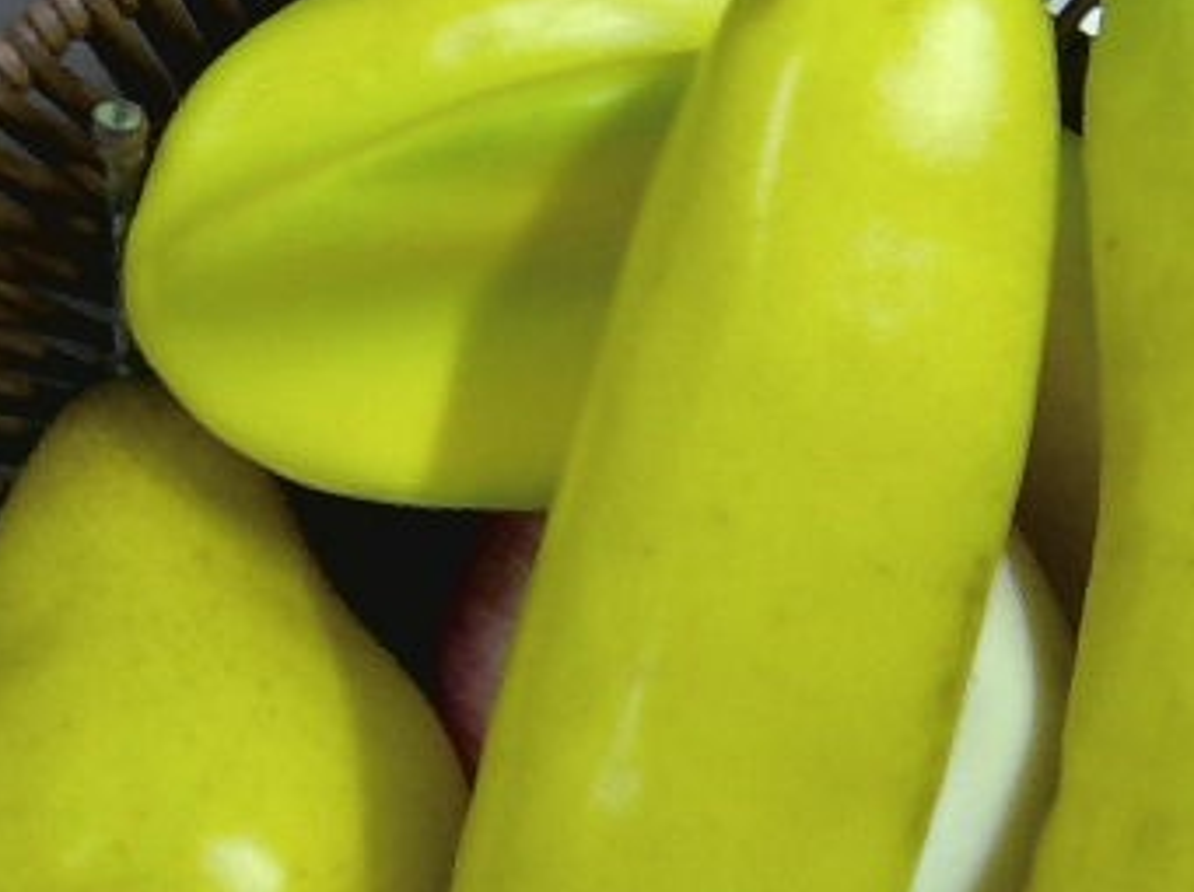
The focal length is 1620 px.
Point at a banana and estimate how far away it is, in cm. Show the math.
Pixel: (789, 484)
Endpoints: (563, 463), (989, 579)
Span in the image = √((989 - 563)² + (579 - 463)²) = 442 px
True span ≈ 3.9 cm
Distance from the camera = focal length × true span / span in the image = 1620 × 3.9 / 442 = 14.3 cm
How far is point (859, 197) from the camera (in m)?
0.139
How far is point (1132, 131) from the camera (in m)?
0.178
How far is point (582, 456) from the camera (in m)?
0.150
